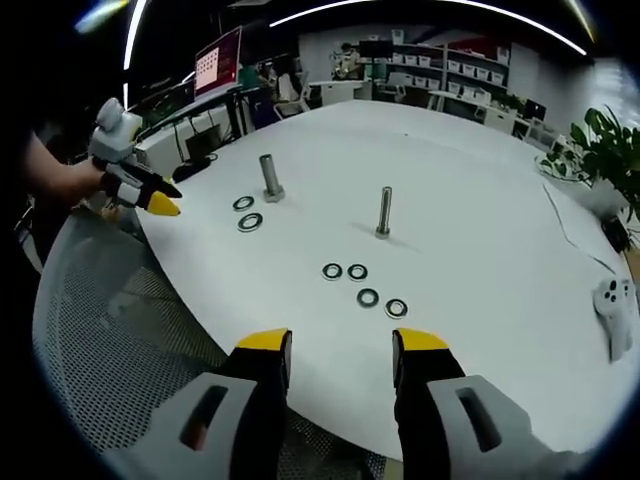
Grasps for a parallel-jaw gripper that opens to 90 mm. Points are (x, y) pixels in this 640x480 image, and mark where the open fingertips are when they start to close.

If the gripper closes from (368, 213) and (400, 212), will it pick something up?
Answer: Yes

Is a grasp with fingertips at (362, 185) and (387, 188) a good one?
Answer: No

